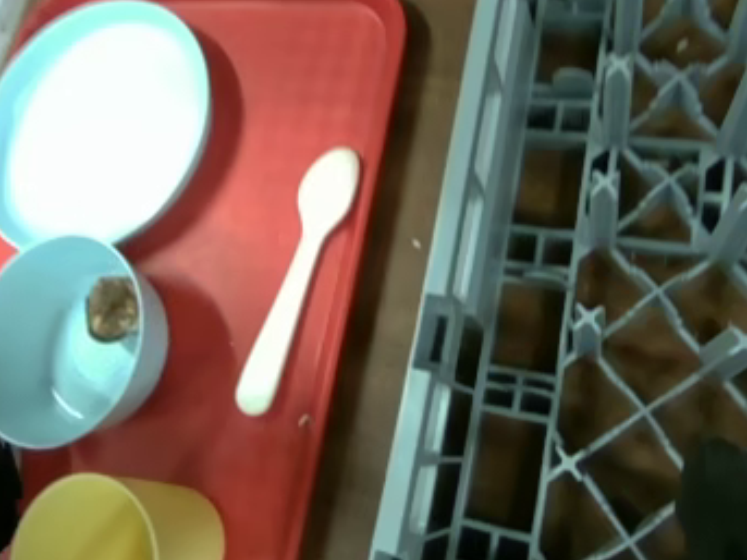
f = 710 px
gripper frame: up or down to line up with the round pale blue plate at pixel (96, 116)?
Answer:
Shift down.
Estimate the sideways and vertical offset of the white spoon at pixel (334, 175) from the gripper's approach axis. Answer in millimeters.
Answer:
Go 8 mm left and 81 mm down.
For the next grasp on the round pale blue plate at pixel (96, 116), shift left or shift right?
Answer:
That's left.
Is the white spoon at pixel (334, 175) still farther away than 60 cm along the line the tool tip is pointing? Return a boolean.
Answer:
False
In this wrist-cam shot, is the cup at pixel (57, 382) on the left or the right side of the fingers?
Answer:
Left!
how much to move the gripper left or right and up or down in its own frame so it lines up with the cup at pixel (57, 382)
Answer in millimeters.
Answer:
The gripper should go 176 mm left and 202 mm down.
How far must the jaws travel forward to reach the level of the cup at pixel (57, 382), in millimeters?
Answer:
Approximately 273 mm.
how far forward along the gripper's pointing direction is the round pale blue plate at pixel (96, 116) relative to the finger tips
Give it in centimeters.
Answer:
Looks like 39.6 cm.
